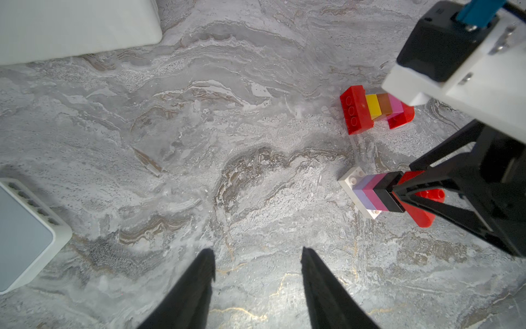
**Along the gripper's forward direction, how far do the fingertips have left to the yellow brick?**
0.216 metres

**pointing at the yellow brick: required horizontal and vertical move**
Right 0.172 metres / up 0.028 metres

